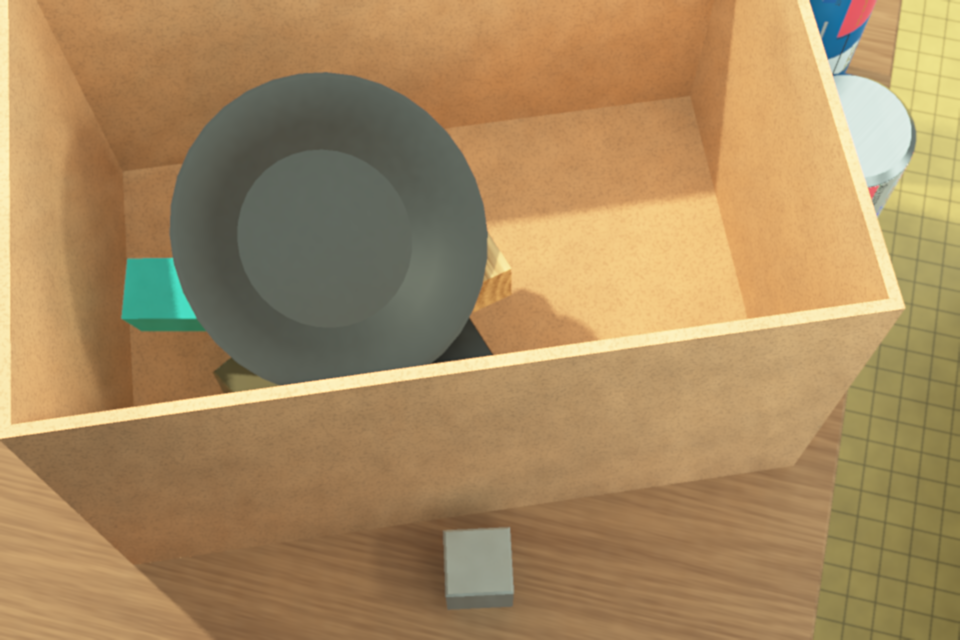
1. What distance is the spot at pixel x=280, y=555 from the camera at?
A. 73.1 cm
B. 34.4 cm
A. 73.1 cm
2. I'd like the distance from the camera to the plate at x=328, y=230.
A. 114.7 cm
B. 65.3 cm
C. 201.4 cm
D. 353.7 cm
B. 65.3 cm
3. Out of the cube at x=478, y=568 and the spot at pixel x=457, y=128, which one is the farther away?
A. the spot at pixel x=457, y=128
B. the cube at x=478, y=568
A. the spot at pixel x=457, y=128
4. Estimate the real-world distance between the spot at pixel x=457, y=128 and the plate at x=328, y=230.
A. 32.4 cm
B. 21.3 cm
B. 21.3 cm
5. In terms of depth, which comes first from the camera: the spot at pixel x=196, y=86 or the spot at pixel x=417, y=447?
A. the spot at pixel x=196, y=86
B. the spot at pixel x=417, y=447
B. the spot at pixel x=417, y=447
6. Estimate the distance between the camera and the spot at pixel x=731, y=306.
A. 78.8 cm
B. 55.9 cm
A. 78.8 cm
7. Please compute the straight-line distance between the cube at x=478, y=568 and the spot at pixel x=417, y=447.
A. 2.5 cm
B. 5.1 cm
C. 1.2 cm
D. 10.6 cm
D. 10.6 cm
